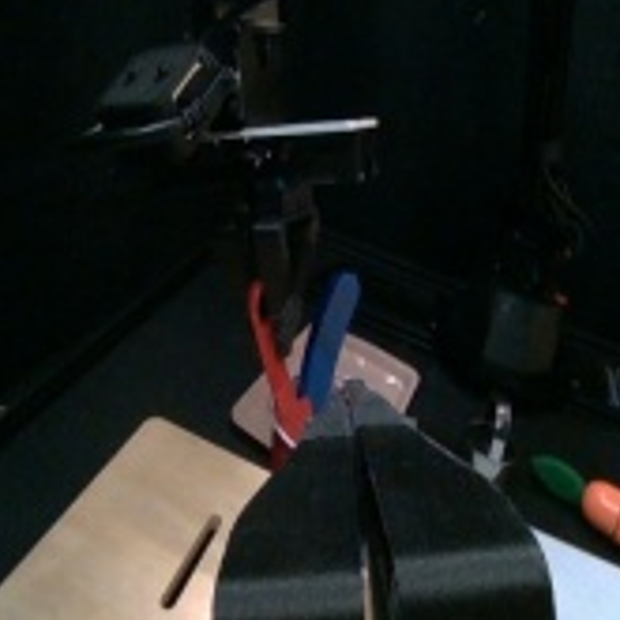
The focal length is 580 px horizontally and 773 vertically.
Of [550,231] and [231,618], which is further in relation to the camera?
[550,231]

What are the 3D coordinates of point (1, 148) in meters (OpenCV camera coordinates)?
(-0.234, -0.092, 0.451)

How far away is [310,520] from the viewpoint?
0.086m

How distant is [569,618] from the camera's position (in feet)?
0.225

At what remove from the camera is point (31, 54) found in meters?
0.460

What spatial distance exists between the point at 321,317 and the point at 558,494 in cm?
29.9

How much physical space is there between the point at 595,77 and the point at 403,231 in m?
0.316

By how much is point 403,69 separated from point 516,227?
272 millimetres

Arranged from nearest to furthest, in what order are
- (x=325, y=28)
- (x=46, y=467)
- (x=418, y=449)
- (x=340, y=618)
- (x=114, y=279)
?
(x=340, y=618) < (x=418, y=449) < (x=46, y=467) < (x=114, y=279) < (x=325, y=28)

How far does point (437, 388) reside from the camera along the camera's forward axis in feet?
2.174

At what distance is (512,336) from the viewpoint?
684 millimetres

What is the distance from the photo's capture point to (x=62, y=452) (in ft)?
1.577

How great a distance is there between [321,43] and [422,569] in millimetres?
879

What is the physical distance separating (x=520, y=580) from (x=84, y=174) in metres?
0.543

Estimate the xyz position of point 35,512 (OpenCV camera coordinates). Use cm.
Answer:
(-20.4, 11.3, 43.4)

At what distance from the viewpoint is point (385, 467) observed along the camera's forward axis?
10.0cm

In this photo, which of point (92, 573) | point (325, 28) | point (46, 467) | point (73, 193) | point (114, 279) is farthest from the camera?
point (325, 28)

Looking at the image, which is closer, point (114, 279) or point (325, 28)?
point (114, 279)

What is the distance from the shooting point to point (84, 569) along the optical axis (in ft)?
0.919

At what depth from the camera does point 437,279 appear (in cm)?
87.9

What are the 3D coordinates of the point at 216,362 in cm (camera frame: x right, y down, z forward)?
(-9.8, 4.2, 61.5)

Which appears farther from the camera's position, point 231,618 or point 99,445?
point 99,445

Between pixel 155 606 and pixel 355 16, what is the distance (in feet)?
2.438
